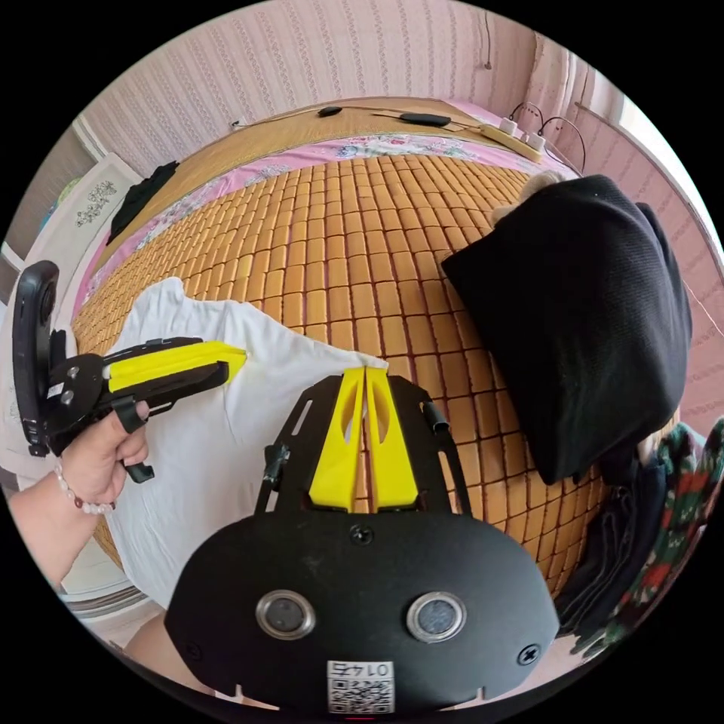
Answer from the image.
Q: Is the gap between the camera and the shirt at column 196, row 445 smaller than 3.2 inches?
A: no
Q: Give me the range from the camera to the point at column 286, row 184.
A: around 10.0 inches
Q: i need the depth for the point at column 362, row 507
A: around 5.7 inches
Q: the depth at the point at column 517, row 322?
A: around 4.6 inches
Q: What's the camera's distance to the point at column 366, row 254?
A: around 7.9 inches
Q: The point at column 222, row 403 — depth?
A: around 6.9 inches
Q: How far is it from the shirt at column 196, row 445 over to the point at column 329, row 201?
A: around 13.1 inches
